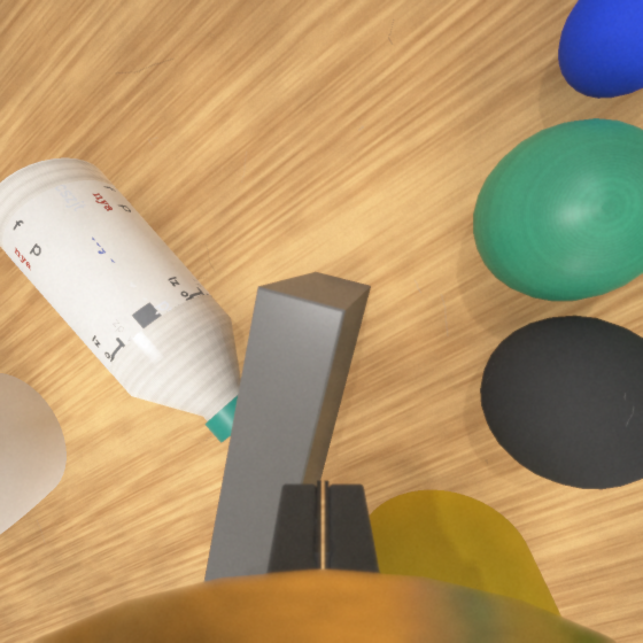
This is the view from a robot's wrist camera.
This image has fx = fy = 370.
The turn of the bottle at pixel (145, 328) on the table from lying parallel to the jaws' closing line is 47 degrees.
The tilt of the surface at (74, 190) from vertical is 31 degrees.
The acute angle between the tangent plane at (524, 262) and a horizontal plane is 50 degrees.
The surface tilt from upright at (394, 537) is 3 degrees.
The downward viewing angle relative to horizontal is 72 degrees.
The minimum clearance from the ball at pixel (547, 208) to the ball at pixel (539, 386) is 0.7 cm.
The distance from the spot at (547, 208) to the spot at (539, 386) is 6.2 cm.
